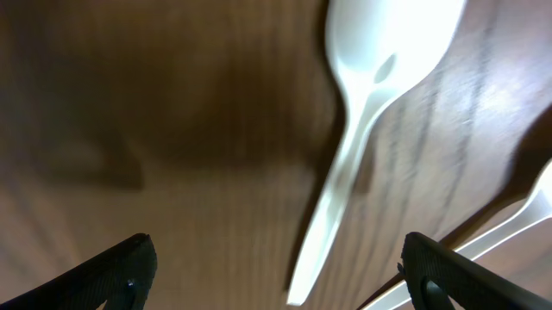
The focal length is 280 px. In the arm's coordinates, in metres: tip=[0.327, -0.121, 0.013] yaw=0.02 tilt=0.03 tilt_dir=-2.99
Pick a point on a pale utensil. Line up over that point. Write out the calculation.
Pale utensil: pixel (536, 211)
Spot straight below the gripper: (275, 211)
Gap right in the image ≈ 0.106 m
Gap up in the image ≈ 0.003 m
Image right, in the arm's axes = (cos(yaw), sin(yaw)) = (cos(0.02), sin(0.02)) = (1.000, 0.020)
Image up, in the arm's axes = (-sin(yaw), cos(yaw)) = (-0.020, 1.000)
Move = gap right * image right + gap up * image up = 0.106 * (1.000, 0.020) + 0.003 * (-0.020, 1.000) = (0.106, 0.005) m
Goal = tip + move = (0.327, -0.121) + (0.106, 0.005) = (0.433, -0.116) m
Length of the move = sqrt(0.106^2 + 0.005^2) = 0.106 m
Lined up already (within 0.02 m)? 0.106 >= 0.02, so no
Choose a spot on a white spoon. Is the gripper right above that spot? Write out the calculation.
White spoon: pixel (388, 34)
Spot straight below the gripper: (275, 211)
Gap right in the image ≈ 0.033 m
Gap up in the image ≈ 0.068 m
Image right, in the arm's axes = (cos(yaw), sin(yaw)) = (cos(0.02), sin(0.02)) = (1.000, 0.020)
Image up, in the arm's axes = (-sin(yaw), cos(yaw)) = (-0.020, 1.000)
Move = gap right * image right + gap up * image up = 0.033 * (1.000, 0.020) + 0.068 * (-0.020, 1.000) = (0.032, 0.069) m
Goal = tip + move = (0.327, -0.121) + (0.032, 0.069) = (0.359, -0.052) m
Length of the move = sqrt(0.032^2 + 0.069^2) = 0.076 m
Lined up (within 0.02 m)? 0.076 >= 0.02, so no
